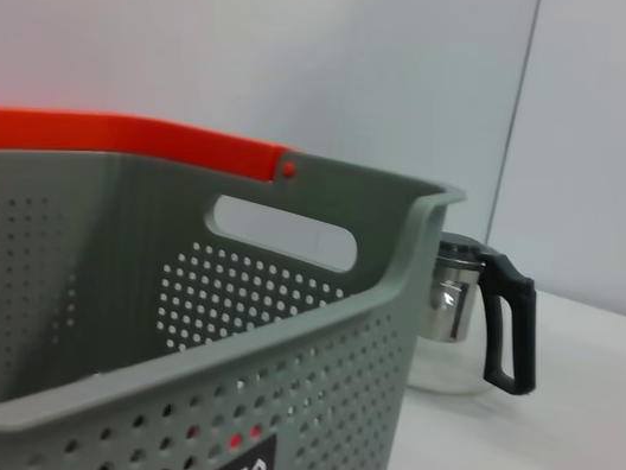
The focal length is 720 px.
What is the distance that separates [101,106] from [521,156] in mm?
649

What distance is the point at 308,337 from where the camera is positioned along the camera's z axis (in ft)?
0.811

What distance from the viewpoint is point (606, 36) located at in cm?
89.0

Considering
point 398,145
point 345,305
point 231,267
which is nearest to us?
point 345,305

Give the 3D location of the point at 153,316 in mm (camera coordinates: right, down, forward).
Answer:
(-107, 55, 486)

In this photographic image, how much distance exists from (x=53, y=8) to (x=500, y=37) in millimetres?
595

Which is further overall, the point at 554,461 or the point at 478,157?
the point at 478,157

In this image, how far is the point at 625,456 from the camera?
0.533 metres

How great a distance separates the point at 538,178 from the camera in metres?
0.960

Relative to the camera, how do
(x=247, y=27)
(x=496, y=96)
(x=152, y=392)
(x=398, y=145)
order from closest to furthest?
(x=152, y=392), (x=247, y=27), (x=398, y=145), (x=496, y=96)

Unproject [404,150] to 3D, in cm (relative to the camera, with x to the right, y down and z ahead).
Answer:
(9.9, -9.1, 77.9)

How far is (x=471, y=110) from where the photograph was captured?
2.865ft

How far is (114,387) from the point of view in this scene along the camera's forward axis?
7.01 inches

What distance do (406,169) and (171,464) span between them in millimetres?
613

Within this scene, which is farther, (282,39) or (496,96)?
(496,96)

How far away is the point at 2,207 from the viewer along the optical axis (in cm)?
41.9

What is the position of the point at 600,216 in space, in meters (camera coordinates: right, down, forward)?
(0.366, -0.023, 0.924)

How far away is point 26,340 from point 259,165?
181 millimetres

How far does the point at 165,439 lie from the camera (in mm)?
206

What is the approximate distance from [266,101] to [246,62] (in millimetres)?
40

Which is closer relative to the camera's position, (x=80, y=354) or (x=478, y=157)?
(x=80, y=354)

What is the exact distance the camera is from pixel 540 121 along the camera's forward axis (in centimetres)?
94.8

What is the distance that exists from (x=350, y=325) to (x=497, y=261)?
31.2 centimetres
